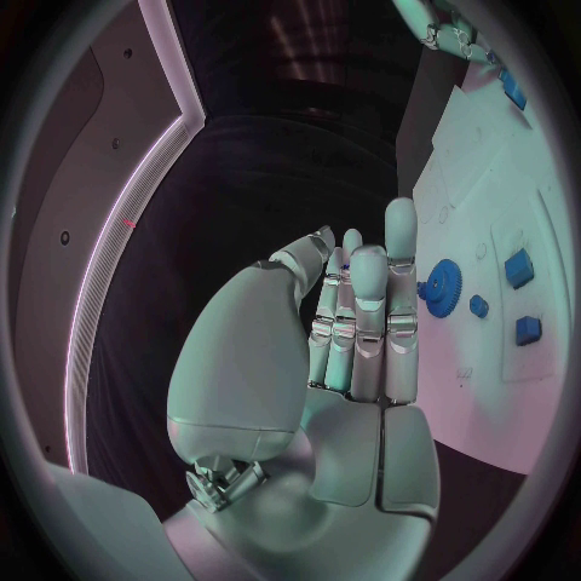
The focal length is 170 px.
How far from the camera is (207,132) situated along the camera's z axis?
980 millimetres

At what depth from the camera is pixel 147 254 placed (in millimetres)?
774

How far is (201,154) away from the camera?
92.0cm

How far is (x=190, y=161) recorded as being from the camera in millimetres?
926

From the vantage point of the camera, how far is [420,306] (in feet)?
0.69

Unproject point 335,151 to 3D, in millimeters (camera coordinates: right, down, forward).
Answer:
(231, -600, 742)

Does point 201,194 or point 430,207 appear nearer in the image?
point 430,207

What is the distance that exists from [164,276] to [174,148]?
942mm

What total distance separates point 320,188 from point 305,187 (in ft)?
0.22

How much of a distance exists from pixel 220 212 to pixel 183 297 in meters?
0.38

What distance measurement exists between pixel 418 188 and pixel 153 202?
1500mm

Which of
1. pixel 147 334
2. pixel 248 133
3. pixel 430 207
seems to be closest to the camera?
pixel 430 207

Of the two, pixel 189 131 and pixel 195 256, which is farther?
pixel 189 131

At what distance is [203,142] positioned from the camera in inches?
37.74

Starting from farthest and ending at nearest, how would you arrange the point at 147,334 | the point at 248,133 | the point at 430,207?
the point at 248,133
the point at 147,334
the point at 430,207

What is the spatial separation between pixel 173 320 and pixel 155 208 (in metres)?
0.75

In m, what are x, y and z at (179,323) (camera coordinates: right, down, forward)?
(-0.499, 0.113, 0.623)

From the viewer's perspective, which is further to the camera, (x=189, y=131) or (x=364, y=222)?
(x=189, y=131)

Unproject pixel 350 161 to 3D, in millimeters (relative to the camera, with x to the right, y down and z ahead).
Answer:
(298, -539, 719)

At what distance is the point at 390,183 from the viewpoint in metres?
0.67

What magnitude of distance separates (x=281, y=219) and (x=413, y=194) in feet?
1.71

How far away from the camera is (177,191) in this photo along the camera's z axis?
863 millimetres

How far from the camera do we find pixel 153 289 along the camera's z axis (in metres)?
0.70
